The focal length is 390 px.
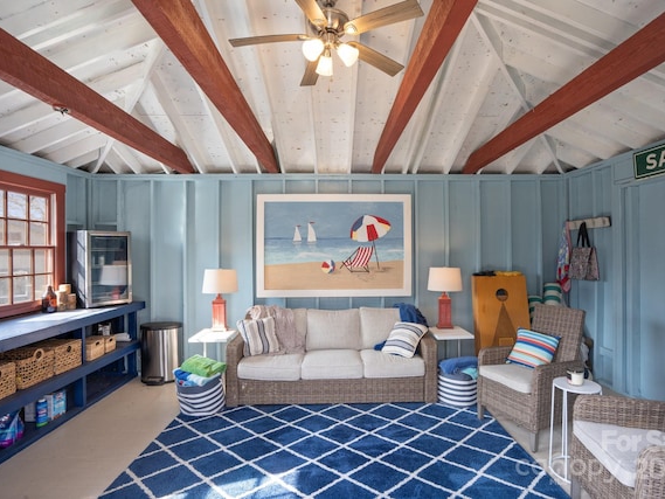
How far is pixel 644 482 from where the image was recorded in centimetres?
177

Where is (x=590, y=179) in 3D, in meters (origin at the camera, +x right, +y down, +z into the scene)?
(3.13, -0.85, 4.56)

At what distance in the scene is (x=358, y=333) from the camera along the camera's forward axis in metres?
4.60

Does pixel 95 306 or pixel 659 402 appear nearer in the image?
pixel 659 402

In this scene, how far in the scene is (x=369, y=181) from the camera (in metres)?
5.12

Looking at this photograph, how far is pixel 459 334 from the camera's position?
4.29 meters

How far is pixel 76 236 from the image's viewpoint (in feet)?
15.1

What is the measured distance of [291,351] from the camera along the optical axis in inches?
169

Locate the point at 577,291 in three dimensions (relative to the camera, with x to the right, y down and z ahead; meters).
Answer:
(3.14, 0.54, 4.83)

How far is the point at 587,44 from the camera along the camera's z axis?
2608mm

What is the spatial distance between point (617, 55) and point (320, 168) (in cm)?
334

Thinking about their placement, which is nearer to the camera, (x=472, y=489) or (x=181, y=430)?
(x=472, y=489)

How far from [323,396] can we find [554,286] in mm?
3291

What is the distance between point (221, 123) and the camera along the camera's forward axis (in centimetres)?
422

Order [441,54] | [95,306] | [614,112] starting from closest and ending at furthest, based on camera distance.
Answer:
[441,54]
[614,112]
[95,306]

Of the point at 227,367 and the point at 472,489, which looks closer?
the point at 472,489

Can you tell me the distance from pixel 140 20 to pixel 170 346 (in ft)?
11.3

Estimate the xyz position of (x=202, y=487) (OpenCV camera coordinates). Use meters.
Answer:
(-0.87, 1.61, 2.66)

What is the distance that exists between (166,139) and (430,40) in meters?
3.34

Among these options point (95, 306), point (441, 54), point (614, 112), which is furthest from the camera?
point (95, 306)

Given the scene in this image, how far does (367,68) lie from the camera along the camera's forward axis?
350 cm

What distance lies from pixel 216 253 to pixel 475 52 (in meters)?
3.68

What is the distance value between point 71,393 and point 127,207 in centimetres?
230
